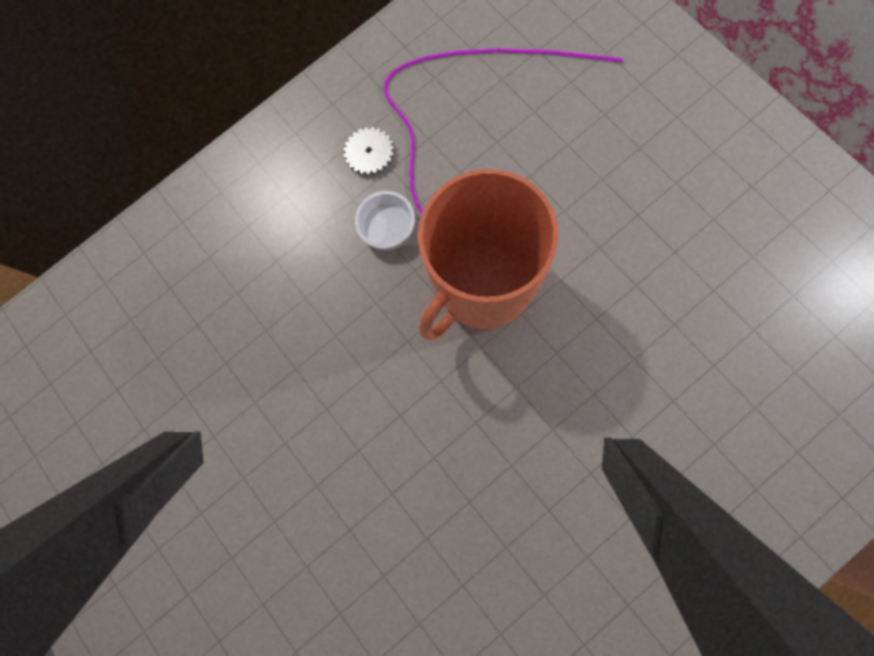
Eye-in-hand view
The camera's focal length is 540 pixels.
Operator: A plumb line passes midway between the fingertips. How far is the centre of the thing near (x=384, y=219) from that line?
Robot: About 21 centimeters.
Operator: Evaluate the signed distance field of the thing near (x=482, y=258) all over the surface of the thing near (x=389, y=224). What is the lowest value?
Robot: About 4 centimeters.
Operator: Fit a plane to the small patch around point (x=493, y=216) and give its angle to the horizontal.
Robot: About 87°.
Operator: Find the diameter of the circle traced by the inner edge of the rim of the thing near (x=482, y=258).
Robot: About 9 centimeters.
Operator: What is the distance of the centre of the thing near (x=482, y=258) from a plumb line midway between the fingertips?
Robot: About 14 centimeters.
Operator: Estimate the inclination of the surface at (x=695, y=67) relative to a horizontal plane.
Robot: About 0°.
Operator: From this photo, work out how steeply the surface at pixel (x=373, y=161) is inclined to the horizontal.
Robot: About 1°.
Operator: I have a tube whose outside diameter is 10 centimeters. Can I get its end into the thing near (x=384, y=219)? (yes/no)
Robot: No.
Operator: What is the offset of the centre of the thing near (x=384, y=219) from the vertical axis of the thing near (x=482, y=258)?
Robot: About 11 centimeters.
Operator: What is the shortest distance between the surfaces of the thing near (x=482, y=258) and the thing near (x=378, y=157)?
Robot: About 11 centimeters.
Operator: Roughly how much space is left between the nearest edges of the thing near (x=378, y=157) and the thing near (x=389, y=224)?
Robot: About 3 centimeters.
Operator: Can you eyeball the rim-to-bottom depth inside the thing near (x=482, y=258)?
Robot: About 13 centimeters.
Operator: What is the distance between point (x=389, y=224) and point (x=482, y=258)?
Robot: About 10 centimeters.
